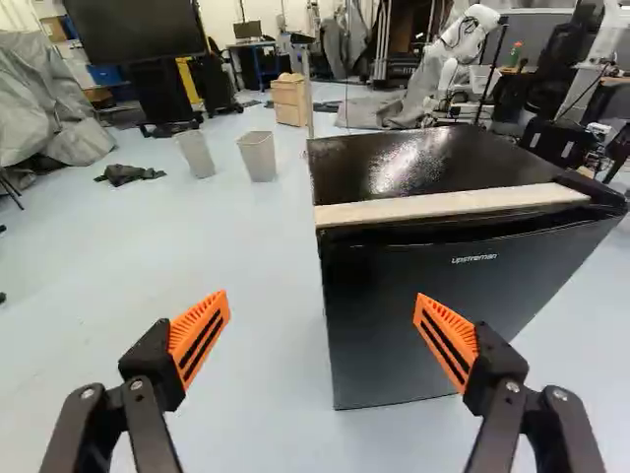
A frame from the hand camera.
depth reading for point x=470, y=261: 0.36 metres
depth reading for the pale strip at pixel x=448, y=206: 0.35 metres
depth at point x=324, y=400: 0.83 metres
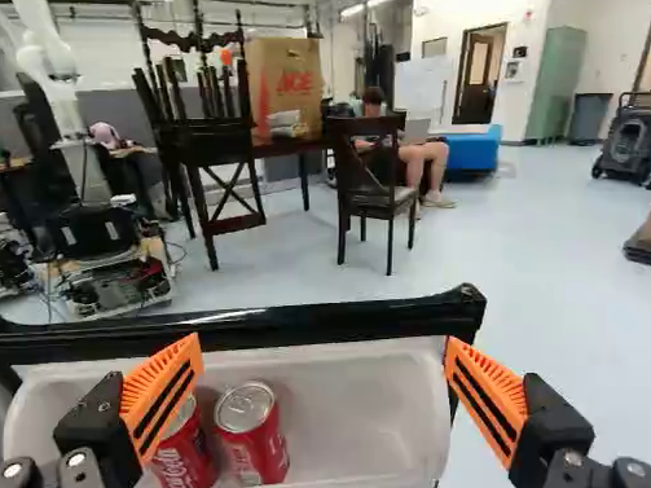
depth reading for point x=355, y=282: 1.86 metres
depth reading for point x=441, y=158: 2.88 metres
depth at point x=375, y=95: 3.05 metres
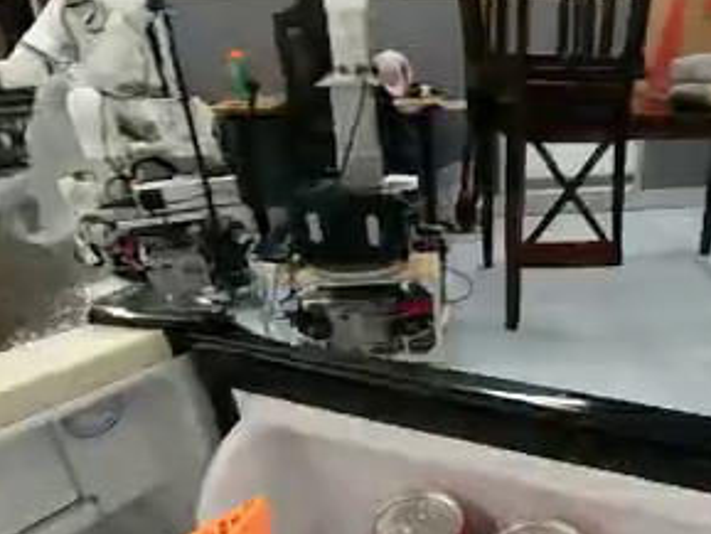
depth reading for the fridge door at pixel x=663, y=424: 0.25 metres
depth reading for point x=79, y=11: 2.39 metres
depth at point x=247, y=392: 0.39 metres
